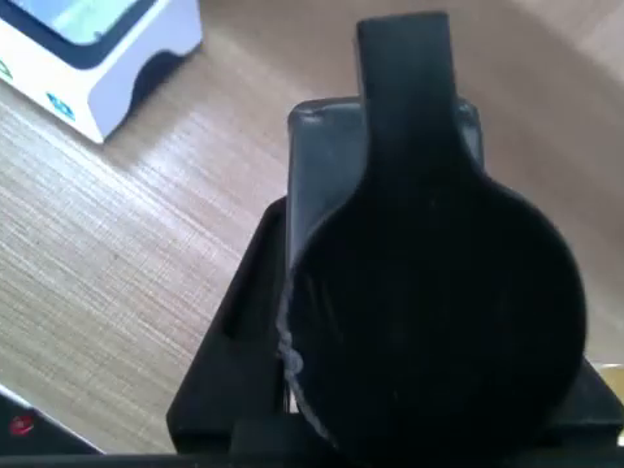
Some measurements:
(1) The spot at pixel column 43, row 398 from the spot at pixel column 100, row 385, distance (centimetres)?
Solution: ~2.7 cm.
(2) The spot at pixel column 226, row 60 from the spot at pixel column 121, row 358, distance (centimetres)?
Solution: ~21.0 cm.
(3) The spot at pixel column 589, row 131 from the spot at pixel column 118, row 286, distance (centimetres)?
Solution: ~40.0 cm.
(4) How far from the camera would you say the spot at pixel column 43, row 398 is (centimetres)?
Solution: ~22.6 cm.
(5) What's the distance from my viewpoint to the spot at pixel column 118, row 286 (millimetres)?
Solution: ~248 mm.
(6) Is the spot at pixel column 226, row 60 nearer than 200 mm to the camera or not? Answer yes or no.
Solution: No.
